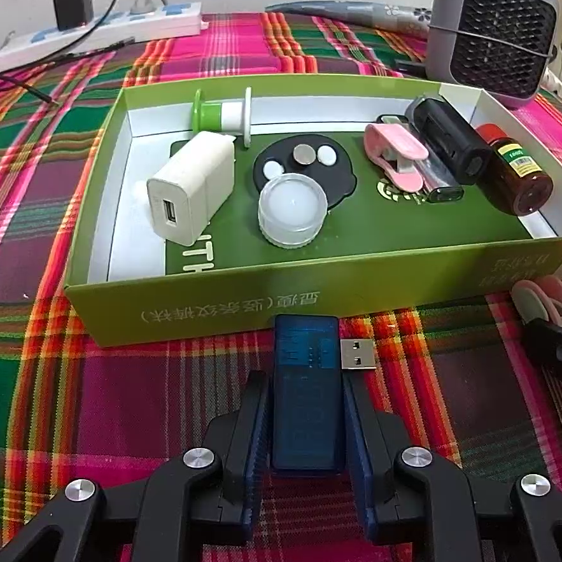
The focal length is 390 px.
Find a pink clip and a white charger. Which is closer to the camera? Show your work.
Pink clip: at (393, 148), depth ≈ 18.4 cm
White charger: at (195, 180), depth ≈ 13.8 cm
Compare the depths: 13.8 < 18.4
Closer to the camera: white charger
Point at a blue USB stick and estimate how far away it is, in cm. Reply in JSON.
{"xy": [308, 421], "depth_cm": 11.0}
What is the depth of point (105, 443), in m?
0.108
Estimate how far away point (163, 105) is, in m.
0.199
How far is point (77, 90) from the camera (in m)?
0.256
